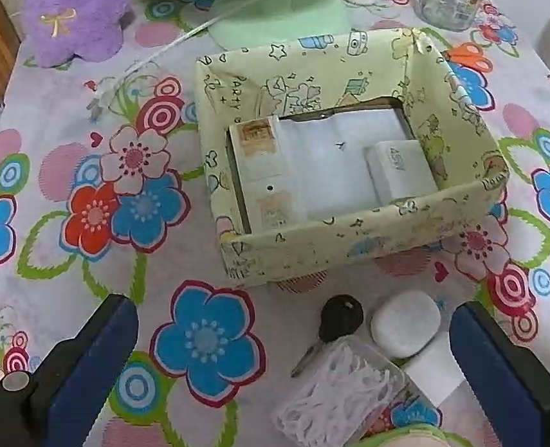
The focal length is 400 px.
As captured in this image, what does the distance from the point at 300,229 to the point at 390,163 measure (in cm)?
13.1

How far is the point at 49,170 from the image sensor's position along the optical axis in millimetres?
342

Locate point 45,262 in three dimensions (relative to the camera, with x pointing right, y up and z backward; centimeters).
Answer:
(-20.1, -3.8, -30.4)

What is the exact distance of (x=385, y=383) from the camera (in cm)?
25.1

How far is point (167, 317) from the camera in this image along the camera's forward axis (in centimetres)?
29.0

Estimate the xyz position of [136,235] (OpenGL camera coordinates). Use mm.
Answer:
(-116, -12, -317)

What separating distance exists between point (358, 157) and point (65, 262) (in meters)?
0.27

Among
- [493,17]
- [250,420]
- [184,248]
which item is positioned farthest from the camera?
[493,17]

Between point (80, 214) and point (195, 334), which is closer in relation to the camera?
point (195, 334)

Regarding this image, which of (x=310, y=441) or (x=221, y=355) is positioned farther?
(x=221, y=355)

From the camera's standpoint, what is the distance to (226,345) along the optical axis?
282 mm

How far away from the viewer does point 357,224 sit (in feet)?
0.73

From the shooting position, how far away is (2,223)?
0.32 metres

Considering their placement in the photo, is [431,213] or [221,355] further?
[221,355]

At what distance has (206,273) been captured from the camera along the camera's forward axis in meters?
0.30

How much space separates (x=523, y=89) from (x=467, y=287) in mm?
282

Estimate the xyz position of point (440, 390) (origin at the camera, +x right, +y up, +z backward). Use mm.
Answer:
(116, -121, -246)

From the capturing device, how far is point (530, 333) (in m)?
0.28

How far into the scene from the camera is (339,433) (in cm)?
24.3

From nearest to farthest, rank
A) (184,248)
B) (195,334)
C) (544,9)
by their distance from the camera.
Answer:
(195,334), (184,248), (544,9)

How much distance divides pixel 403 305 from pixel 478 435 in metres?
0.13

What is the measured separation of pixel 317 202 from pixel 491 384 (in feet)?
0.82

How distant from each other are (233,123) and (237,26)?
0.492 ft
